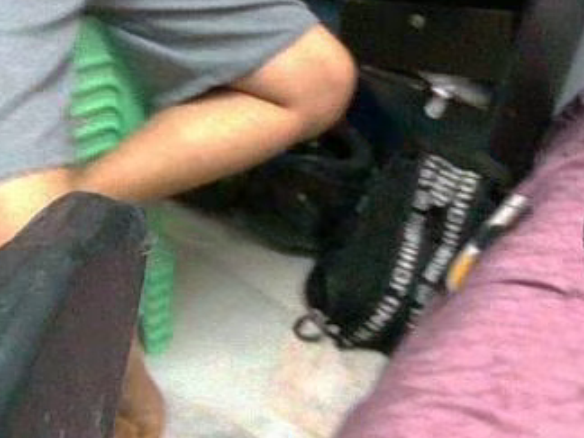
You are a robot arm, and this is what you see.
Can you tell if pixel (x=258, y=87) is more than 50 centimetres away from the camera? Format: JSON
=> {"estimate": true}
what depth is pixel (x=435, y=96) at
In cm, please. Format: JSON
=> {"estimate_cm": 113.8}
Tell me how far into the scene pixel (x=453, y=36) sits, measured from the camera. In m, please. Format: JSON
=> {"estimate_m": 1.067}
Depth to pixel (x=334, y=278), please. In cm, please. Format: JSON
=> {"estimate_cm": 122.1}
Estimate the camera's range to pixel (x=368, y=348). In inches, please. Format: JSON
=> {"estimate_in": 47.0}
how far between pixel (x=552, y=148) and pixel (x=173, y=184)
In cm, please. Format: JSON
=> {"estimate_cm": 56.8}
